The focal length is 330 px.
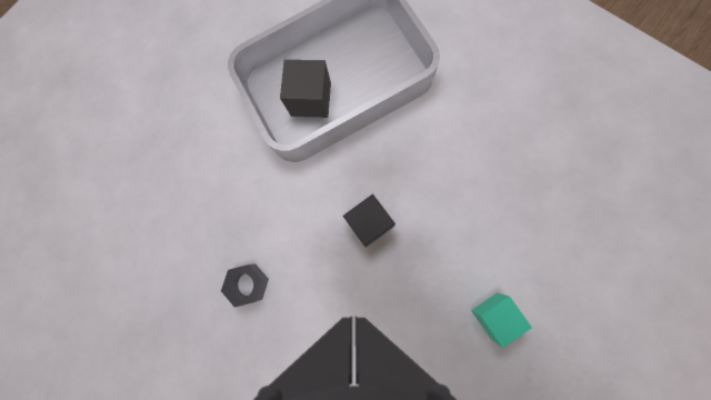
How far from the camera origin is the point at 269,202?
1.194ft

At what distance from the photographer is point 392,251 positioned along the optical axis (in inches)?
13.62

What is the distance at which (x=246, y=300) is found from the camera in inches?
12.88

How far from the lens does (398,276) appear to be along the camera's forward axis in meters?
0.341

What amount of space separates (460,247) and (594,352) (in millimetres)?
160

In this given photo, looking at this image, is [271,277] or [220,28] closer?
[271,277]

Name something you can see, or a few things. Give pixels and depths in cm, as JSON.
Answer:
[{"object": "block", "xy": [369, 220], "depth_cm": 31.6}, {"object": "nut", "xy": [233, 286], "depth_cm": 34.0}, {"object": "tray", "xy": [356, 63], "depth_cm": 38.3}]

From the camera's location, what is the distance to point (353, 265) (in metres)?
0.346

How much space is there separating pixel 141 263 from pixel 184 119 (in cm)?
17.3

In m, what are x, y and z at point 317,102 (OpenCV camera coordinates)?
(-0.040, -0.101, 0.338)

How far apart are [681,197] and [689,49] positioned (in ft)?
3.727

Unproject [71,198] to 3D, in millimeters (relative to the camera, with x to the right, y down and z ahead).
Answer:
(-332, -2, 380)

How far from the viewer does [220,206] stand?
367 millimetres

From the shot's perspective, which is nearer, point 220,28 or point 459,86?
point 459,86

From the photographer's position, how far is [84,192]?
0.380 meters

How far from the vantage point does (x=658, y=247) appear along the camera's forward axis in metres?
0.330

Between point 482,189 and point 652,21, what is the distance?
125.3 centimetres

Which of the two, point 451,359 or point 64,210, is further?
point 64,210
